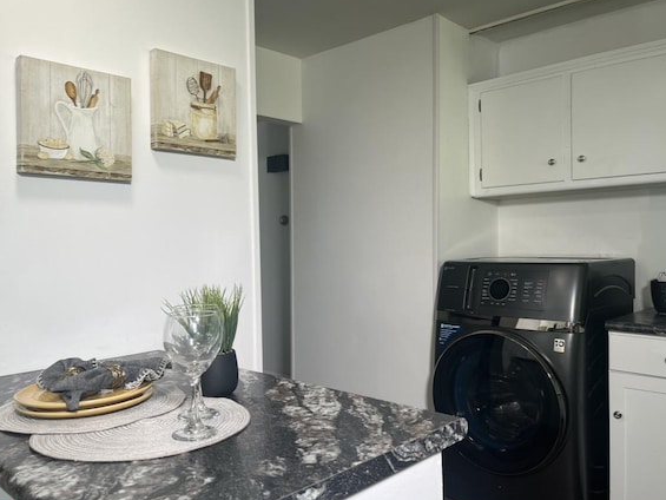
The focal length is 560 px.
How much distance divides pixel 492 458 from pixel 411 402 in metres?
0.51

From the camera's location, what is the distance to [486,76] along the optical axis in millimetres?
2779

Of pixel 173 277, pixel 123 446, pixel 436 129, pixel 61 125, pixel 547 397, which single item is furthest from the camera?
pixel 436 129

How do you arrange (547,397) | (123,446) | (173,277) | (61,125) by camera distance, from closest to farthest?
(123,446) → (61,125) → (173,277) → (547,397)

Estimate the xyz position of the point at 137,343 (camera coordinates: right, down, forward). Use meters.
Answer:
(-0.53, 0.26, 1.50)

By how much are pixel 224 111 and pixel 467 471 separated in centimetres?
170

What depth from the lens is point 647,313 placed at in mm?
2195

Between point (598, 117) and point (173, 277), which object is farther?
point (598, 117)

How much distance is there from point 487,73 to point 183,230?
74.1 inches

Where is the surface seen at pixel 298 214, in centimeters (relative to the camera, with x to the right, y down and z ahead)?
(-19, -20, 312)

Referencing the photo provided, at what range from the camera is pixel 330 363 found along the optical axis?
297 cm

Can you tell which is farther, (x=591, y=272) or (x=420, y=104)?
(x=420, y=104)

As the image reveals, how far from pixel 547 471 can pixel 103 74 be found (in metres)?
1.96

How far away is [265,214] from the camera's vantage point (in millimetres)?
3931

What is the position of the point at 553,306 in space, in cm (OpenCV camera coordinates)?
(80, 20, 203)

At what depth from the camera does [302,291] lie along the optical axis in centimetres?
311

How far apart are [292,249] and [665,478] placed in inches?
78.4

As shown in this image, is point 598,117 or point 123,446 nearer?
point 123,446

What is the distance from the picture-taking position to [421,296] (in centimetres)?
256

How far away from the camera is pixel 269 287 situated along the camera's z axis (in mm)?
3888

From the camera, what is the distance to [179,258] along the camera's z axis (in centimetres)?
160

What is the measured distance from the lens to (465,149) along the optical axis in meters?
2.65

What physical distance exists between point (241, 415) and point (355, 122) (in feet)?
6.91
